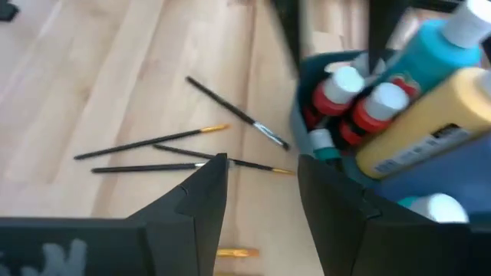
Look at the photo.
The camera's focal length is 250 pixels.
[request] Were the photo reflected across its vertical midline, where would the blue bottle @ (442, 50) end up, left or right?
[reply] left
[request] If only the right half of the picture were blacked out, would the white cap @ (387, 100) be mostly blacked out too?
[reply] yes
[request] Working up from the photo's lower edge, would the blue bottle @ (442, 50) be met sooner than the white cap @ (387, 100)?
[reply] no
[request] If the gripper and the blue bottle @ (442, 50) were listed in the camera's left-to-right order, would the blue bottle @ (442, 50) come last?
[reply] yes
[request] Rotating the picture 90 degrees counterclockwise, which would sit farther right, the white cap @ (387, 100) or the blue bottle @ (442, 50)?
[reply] the white cap
